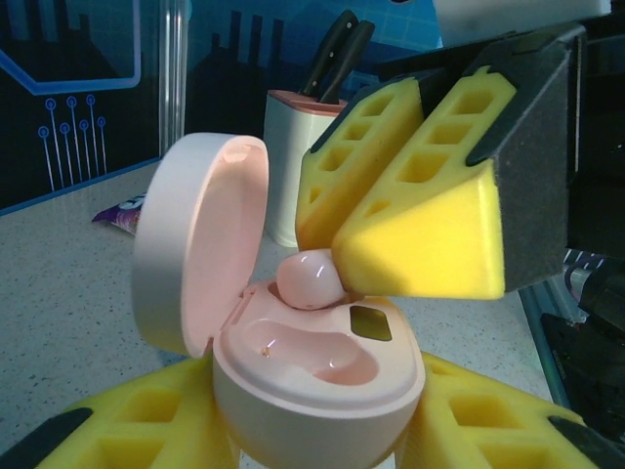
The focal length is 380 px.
<question>the depth at the spot at column 4, row 352? Answer in a sentence.</question>
<answer>The spot at column 4, row 352 sits 32.4 cm from the camera.</answer>
<question>Please tell me the depth of the spot at column 348, row 179 as seen from the camera. Answer in a sentence.</question>
<answer>The estimated depth of the spot at column 348, row 179 from the camera is 10.2 cm.</answer>
<question>Which object has the greater depth, the spot at column 256, row 188 or the spot at column 423, row 26? Answer in a sentence.</question>
<answer>Out of the spot at column 256, row 188 and the spot at column 423, row 26, the one further from the camera is the spot at column 423, row 26.</answer>
